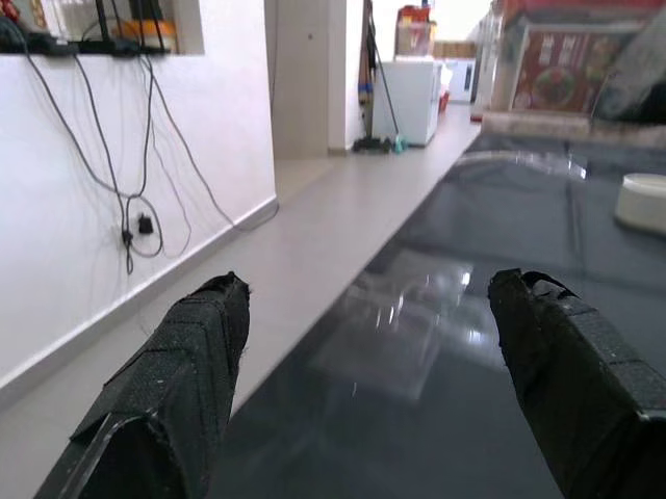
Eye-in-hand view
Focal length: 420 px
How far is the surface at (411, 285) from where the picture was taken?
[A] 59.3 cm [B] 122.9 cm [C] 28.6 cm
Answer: C
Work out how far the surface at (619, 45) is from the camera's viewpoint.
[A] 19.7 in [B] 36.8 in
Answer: B
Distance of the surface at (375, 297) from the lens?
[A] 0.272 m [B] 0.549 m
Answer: A
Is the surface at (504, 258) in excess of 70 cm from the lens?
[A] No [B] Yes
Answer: A
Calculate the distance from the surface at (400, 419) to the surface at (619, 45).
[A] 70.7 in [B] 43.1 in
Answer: B
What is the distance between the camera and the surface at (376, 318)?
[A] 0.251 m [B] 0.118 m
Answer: A
